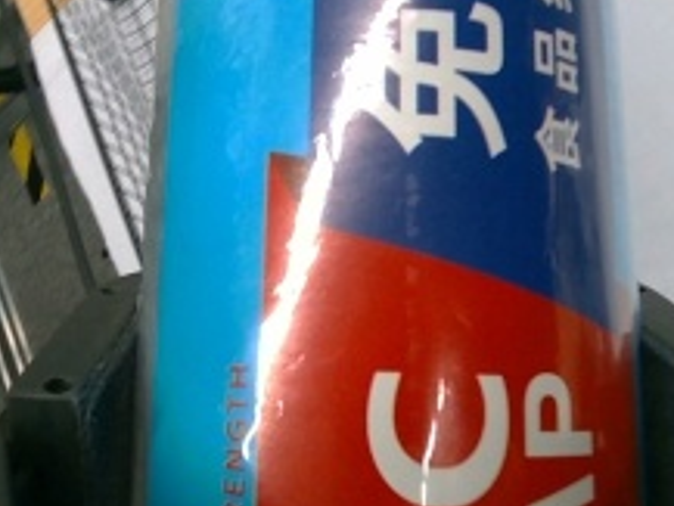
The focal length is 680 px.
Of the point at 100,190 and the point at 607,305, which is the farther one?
the point at 100,190

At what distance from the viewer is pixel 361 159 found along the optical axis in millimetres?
65

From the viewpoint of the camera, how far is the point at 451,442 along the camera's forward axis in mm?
61

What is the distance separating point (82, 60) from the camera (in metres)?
0.399

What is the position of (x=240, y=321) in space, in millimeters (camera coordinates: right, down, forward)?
(-9, 7, 64)

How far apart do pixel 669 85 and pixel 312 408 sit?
265mm

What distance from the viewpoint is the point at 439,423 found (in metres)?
0.061

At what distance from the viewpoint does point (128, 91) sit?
38.1cm

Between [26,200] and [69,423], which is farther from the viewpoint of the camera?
[26,200]

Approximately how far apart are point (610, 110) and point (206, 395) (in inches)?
2.10

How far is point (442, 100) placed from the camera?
0.217ft

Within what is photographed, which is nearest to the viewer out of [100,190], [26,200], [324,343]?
[324,343]

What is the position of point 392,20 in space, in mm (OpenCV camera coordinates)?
(5, -23, 67)

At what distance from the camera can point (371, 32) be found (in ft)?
0.218

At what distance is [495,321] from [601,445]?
18 millimetres

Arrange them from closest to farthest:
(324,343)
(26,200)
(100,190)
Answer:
(324,343)
(100,190)
(26,200)

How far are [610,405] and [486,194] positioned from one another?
0.026 m

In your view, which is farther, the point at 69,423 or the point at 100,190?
the point at 100,190

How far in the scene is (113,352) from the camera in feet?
0.250

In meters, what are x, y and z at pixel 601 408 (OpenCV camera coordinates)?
(0.027, 0.016, 0.069)

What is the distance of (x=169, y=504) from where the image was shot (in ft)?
0.211

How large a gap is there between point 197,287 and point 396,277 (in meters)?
0.020
